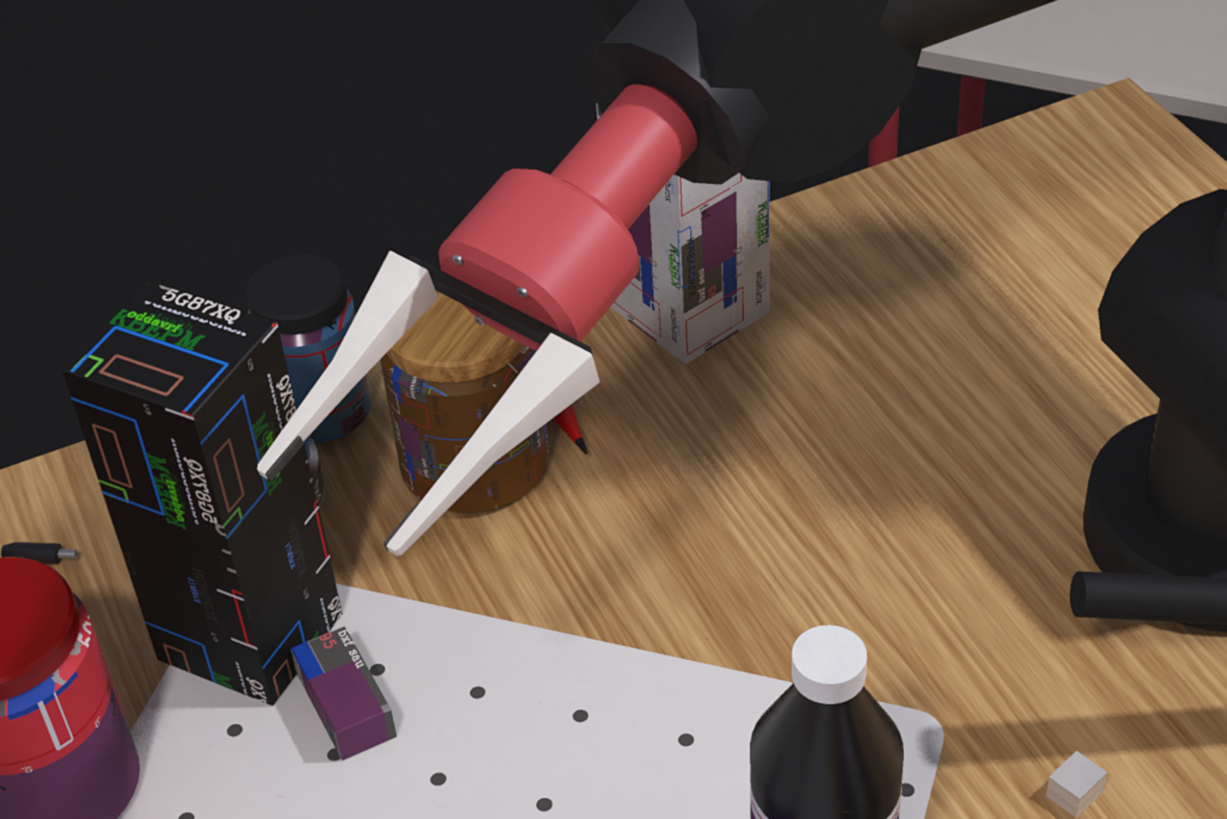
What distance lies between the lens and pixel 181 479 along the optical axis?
38.83 inches

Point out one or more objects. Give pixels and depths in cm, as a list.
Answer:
- bottle (826,739): 84.6 cm
- box (343,692): 107.0 cm

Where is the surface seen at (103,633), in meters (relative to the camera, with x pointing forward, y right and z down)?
(1.140, -0.281, 0.123)

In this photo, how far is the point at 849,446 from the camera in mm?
1211

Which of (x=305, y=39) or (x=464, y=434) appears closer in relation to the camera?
(x=464, y=434)

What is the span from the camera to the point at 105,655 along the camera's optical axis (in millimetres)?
1128

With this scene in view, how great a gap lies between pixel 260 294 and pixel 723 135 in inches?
15.00

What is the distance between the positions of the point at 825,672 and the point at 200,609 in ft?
1.239

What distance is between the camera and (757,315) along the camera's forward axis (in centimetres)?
129.1

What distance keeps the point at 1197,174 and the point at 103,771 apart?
2.633ft

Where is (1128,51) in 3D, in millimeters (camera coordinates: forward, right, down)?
(1915, 476, -331)

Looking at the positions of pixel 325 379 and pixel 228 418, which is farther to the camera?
pixel 228 418

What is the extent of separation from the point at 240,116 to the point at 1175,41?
127.3 centimetres

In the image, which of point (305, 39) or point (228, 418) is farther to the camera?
point (305, 39)

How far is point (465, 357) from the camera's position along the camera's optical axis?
43.67 inches

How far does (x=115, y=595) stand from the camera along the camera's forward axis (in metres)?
1.159

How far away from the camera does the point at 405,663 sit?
1.113 metres

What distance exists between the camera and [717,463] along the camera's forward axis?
120.7cm
